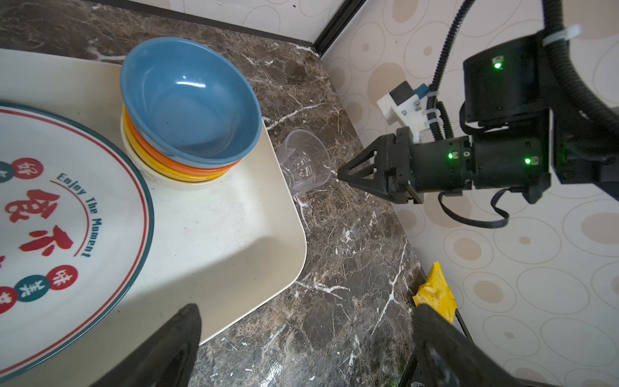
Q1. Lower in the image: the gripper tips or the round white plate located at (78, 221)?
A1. The gripper tips

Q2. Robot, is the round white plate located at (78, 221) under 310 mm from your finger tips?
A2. Yes

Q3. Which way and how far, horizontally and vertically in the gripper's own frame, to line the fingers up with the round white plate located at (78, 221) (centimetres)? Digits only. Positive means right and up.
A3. -20.8, -2.3

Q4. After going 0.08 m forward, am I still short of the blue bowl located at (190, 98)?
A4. Yes

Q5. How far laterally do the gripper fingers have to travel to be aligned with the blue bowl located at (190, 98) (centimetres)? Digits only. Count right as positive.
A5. -12.0

